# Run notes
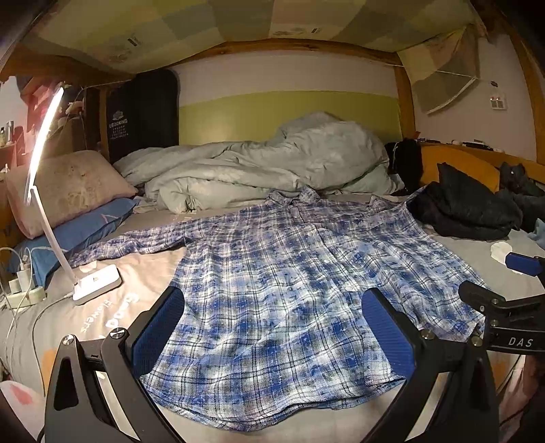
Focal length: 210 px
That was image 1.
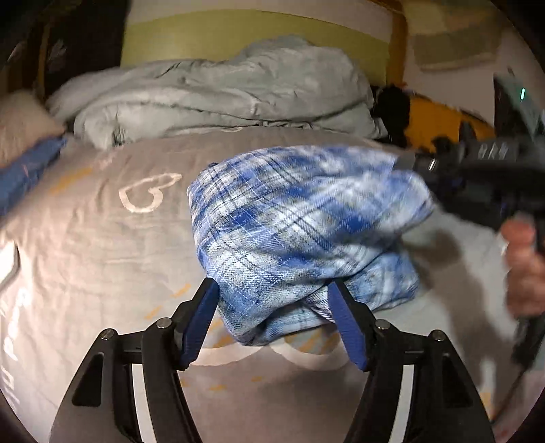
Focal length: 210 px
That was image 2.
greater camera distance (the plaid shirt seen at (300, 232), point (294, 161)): point (294, 161)
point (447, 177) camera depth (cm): 11.2
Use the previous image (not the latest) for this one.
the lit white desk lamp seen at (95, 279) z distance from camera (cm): 34.2
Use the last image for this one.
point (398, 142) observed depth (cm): 64.5
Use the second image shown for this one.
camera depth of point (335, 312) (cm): 9.7
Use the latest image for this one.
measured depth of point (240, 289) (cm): 11.5
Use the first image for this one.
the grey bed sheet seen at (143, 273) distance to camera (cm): 40.5
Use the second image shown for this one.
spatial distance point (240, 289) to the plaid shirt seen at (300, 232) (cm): 4.8
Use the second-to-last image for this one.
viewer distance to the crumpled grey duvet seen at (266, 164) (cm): 96.1
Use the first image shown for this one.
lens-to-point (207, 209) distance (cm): 85.7
